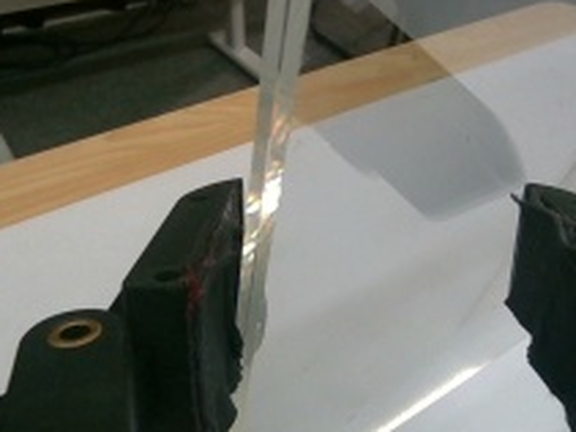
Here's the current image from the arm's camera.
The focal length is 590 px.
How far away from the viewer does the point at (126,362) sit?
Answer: 2.7 inches.
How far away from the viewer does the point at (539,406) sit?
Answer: 8.0 inches.
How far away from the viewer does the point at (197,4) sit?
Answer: 89.9 inches.
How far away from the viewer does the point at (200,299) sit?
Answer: 3.0 inches.
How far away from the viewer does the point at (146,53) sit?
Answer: 77.1 inches.
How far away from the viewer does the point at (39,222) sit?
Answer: 11.1 inches.
